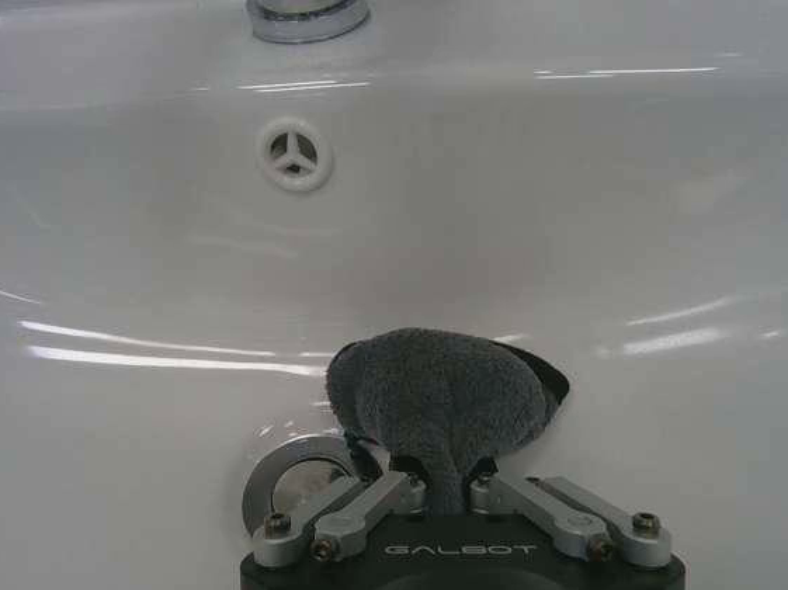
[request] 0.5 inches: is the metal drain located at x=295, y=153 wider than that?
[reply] yes
